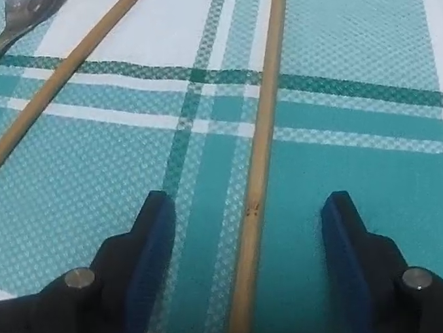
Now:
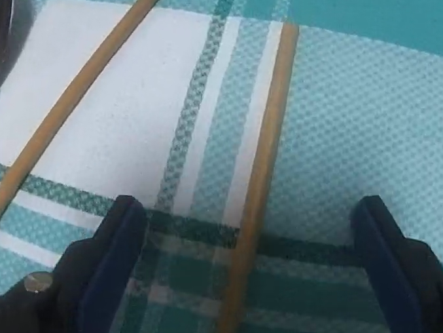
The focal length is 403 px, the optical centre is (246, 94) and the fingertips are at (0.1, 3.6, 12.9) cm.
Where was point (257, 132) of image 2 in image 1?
[267, 14]
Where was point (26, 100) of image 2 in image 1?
[79, 17]
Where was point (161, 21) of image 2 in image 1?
out of view
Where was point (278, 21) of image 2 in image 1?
out of view
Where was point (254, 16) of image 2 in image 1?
out of view
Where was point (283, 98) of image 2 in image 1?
out of view
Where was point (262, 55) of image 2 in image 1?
out of view
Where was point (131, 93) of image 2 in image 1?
[167, 3]
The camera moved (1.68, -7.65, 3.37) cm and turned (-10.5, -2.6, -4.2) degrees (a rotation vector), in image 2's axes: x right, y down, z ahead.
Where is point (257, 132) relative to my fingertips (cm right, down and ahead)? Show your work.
In image 1: (267, 14)
Lens distortion: small
Corrected for the turn = (267, 14) rotated by (10.5, 2.6, 4.2) degrees = (296, -64)
Shift in y = -64 - 132 = -196 px
Pixels from centre = -64 - 94 = -158 px
Depth = (focal length * move down - pixels from centre * move ahead) / shift = (403 * (-7.65) - (-158) * 3.37) / (-196) = (-3082.95 - (-532.46)) / (-196) = -2550.49 / (-196) = 13.0 cm
Right of the camera = (x - centre x) * depth / focal length = (257 - 246) * 13.0 / 403 = 0.4 cm
Down from the camera = (y - centre y) * depth / focal length = (132 - 94) * 13.0 / 403 = 1.2 cm
From the fingertips = (right, down, depth) - fingertips = (0.4, 1.2, 13.0) - (0.1, 3.6, 12.9) = (0.3, -2.4, 0.1) cm
Between the fingers? no
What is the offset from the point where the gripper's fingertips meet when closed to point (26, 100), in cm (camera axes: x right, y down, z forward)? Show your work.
In image 1: (79, 17)
Lens distortion: large, but it has little effect on this depth
Corrected for the turn = (79, 17) rotated by (10.5, 2.6, 4.2) degrees = (100, -73)
Shift in y = -73 - 100 = -173 px
Pixels from centre = -73 - 94 = -167 px
Depth = (focal length * move down - pixels from centre * move ahead) / shift = (403 * (-7.65) - (-167) * 3.37) / (-173) = (-3082.95 - (-562.79)) / (-173) = -2520.16 / (-173) = 14.6 cm
Right of the camera ~ -8.9 cm
Down from the camera ~ 0.2 cm
From the fingertips = (right, down, depth) - fingertips = (-8.9, 0.2, 14.6) - (0.1, 3.6, 12.9) = (-9.0, -3.4, 1.7) cm
Between the fingers? no
